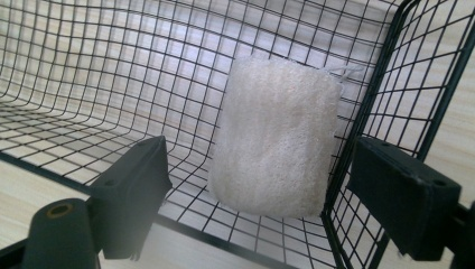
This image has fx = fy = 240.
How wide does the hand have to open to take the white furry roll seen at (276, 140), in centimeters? 5.7 cm
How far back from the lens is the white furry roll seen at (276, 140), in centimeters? 11.4 cm
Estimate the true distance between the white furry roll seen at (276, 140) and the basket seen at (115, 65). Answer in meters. 0.154 m
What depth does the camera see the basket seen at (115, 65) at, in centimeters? 19.6 cm
